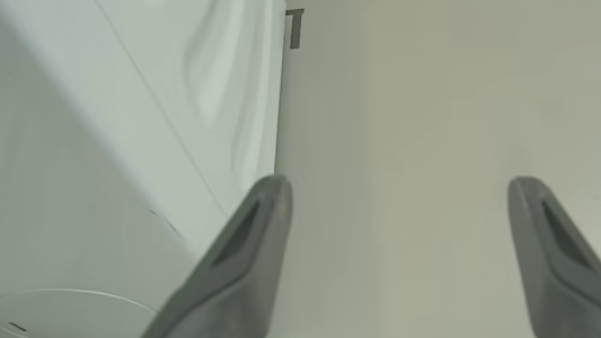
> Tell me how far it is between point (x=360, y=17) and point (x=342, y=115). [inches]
About 7 in.
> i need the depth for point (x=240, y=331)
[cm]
About 8 cm.
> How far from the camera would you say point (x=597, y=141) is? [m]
About 0.50 m.
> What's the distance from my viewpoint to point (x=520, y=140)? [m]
About 0.52 m.
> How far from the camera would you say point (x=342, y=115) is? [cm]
About 60 cm.
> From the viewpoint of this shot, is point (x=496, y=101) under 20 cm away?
Nope.
